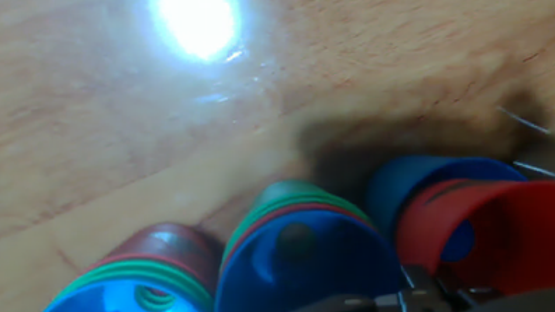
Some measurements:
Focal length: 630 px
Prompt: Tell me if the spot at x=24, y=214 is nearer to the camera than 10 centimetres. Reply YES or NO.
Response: NO

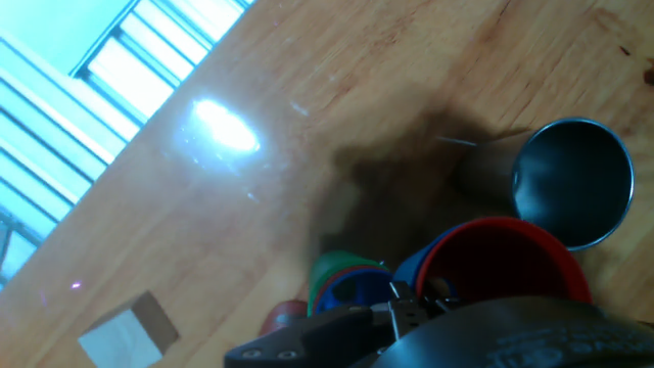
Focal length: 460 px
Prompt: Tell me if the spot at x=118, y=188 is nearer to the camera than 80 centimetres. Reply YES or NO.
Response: YES

